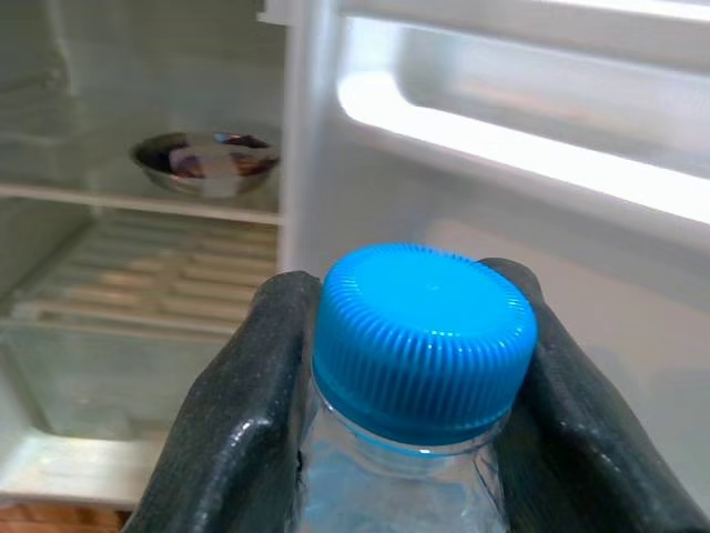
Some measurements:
Question: Quick one: the blue ribbed cap or the metal bowl, which is farther out from the camera?
Answer: metal bowl

Question: Looking at the picture, what's the actual width of the blue ribbed cap, in centimetres? Leave out the unit.
Answer: 3.1

